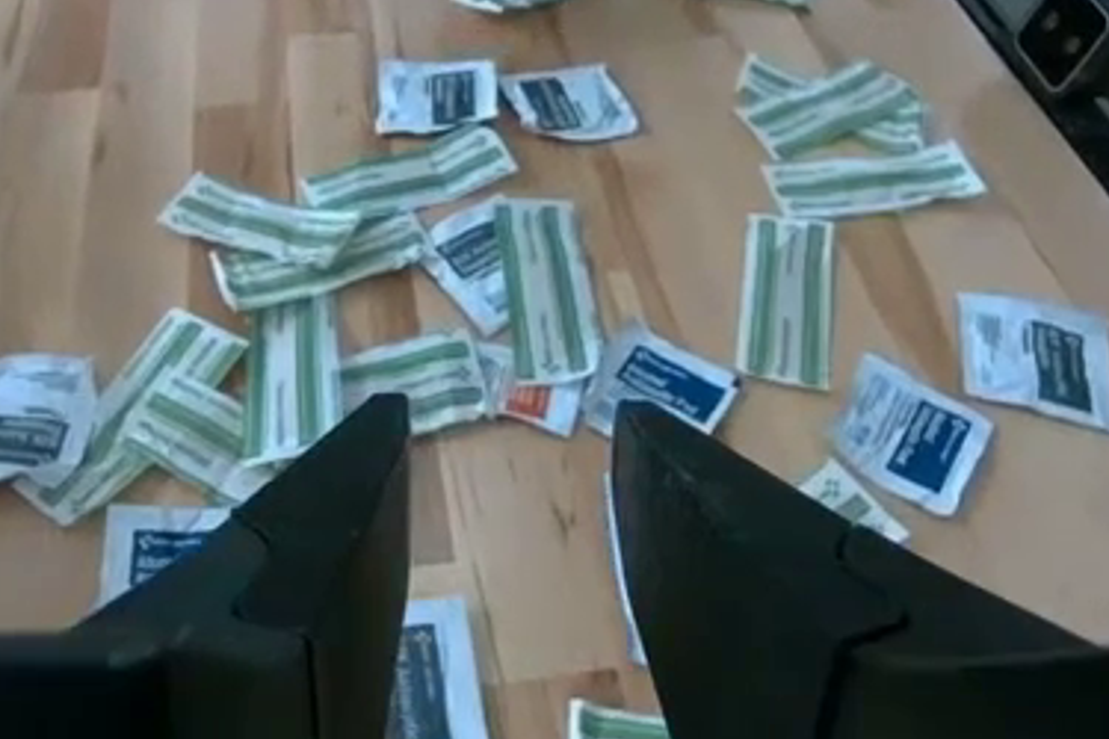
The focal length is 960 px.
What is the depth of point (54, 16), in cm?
47.9
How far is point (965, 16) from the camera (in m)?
0.503
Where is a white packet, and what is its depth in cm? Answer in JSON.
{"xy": [906, 433], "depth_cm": 34.1}
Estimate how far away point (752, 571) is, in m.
0.071
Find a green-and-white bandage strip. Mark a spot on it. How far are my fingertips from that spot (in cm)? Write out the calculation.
Where the fingertips would meet: pixel (532, 456), depth ≈ 11.0 cm
Green-and-white bandage strip: pixel (433, 175), depth ≈ 41.3 cm
Forward = object depth − fingertip depth = 41.3 − 11.0 = 30.3 cm
Right of the fingertips ≈ -1.5 cm
Down from the fingertips ≈ -6.8 cm
Distance = √(forward² + right² + down²) = √(30.3² + (-1.5)² + (-6.8)²) = 31.1 cm
